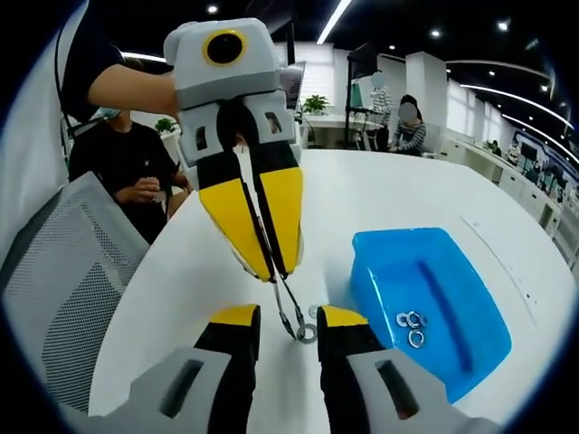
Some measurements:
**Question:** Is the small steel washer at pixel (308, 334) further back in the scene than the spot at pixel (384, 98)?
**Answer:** no

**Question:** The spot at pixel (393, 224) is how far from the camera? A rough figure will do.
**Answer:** approx. 26 cm

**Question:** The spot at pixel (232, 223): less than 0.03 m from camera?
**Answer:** no

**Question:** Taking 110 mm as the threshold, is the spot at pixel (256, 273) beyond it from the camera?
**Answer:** no

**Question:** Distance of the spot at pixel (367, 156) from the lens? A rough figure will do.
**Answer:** approx. 58 cm

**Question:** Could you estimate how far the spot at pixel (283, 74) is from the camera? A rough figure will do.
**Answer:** approx. 67 cm

